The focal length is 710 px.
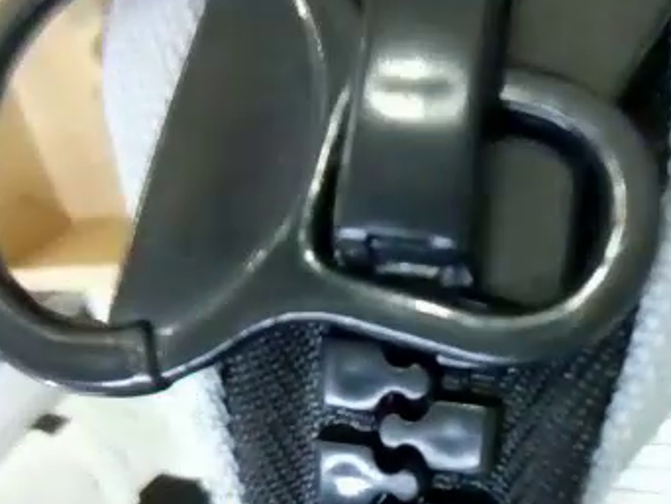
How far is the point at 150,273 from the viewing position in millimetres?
65

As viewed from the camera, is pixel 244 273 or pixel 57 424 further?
pixel 57 424

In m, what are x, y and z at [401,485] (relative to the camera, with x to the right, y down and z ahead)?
(0.006, 0.021, 0.062)

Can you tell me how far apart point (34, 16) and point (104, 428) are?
1.884 ft

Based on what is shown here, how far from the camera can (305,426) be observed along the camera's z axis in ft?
0.210

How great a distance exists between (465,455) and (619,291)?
0.020m

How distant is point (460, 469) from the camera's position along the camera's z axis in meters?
0.061

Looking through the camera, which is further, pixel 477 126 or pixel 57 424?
pixel 57 424

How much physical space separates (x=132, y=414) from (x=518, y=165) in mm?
610

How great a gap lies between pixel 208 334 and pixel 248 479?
0.017 metres

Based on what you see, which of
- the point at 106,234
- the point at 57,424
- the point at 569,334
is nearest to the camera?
the point at 569,334

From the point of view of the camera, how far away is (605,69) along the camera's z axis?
0.059m

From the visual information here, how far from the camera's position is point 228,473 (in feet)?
0.228

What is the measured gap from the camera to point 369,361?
0.060 meters

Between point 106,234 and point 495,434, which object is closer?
point 495,434

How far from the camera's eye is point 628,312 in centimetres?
5.9

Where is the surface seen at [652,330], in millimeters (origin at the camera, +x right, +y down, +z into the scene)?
(29, 7, 61)

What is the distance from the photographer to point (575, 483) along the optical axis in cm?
6.4

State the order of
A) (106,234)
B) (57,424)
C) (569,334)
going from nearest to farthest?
(569,334), (106,234), (57,424)

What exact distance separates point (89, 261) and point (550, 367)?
388mm

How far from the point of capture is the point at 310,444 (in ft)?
0.210

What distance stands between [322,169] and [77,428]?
587 mm

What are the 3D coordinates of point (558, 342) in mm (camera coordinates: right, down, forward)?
(18, 7, 56)
